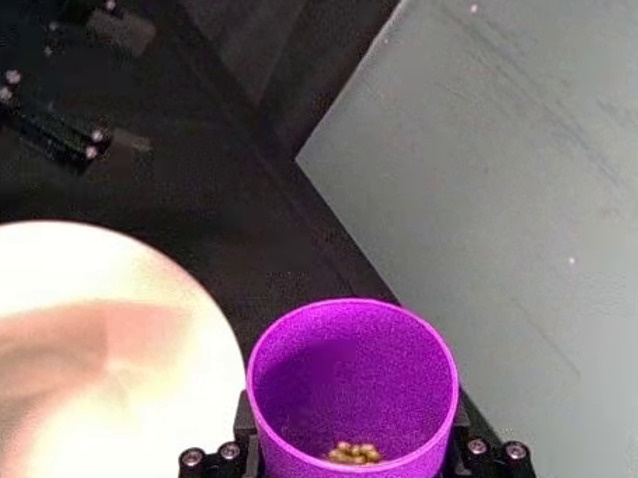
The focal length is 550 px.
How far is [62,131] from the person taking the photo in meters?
0.250

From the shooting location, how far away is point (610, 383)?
66.0 centimetres

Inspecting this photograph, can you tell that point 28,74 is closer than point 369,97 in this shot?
Yes

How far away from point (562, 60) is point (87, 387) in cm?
63.0

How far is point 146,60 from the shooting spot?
541 mm

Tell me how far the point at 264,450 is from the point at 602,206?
0.617 m

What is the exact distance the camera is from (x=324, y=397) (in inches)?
6.72

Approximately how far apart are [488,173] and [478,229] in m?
0.077

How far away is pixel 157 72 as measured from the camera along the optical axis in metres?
0.537

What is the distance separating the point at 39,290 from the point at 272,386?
0.498 feet

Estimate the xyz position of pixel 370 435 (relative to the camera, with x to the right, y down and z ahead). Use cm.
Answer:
(1.6, 6.0, 17.4)

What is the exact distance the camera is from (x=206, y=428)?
241 mm

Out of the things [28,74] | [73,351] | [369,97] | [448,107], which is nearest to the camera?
[28,74]

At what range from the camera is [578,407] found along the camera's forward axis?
2.256 feet

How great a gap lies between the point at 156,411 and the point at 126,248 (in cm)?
8.1

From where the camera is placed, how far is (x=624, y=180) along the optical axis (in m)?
0.626

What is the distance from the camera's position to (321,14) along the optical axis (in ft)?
2.554

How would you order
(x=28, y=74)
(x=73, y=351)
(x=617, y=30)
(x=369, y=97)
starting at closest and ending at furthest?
(x=28, y=74), (x=73, y=351), (x=617, y=30), (x=369, y=97)

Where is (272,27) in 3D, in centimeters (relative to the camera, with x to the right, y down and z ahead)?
(-6.9, -31.5, 80.1)

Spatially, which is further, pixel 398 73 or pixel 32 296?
pixel 398 73

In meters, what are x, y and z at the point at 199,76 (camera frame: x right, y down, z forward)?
(-0.127, -0.173, 0.576)

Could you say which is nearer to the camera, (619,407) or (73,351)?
(73,351)

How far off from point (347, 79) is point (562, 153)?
33.1cm
